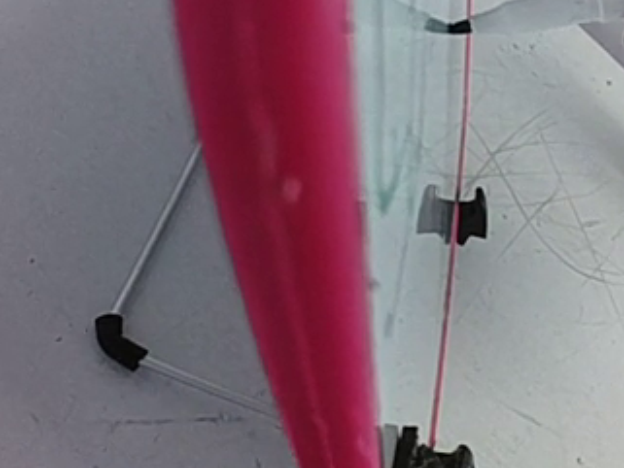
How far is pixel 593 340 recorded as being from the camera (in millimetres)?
395

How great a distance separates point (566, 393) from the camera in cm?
36.2

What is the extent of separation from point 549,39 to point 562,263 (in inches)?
11.05

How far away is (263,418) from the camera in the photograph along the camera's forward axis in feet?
0.926

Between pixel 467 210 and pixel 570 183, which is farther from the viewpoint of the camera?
pixel 570 183

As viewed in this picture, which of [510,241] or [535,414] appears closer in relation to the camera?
[535,414]

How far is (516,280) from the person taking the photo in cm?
39.3

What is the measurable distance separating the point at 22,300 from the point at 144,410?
68mm

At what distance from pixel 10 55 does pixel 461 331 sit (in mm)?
282

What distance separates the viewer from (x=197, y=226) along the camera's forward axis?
0.319 metres

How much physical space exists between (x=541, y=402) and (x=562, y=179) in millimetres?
195

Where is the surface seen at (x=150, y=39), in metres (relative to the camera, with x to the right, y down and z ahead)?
(-0.096, -0.111, 0.369)

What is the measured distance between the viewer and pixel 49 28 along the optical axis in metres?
0.338

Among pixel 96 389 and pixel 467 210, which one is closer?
pixel 96 389

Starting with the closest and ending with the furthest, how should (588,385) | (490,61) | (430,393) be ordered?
(430,393), (588,385), (490,61)

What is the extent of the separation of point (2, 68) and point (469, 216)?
0.927 feet

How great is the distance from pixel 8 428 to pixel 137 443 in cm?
5.1

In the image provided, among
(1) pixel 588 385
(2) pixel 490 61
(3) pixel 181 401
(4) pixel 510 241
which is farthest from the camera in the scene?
(2) pixel 490 61

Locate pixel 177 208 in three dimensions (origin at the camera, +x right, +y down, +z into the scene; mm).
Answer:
(-65, -11, 319)

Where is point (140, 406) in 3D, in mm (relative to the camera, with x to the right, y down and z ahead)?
(-70, 72, 261)

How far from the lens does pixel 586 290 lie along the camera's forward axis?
41.8cm

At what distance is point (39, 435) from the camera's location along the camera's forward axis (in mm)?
236

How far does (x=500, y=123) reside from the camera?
0.476 metres
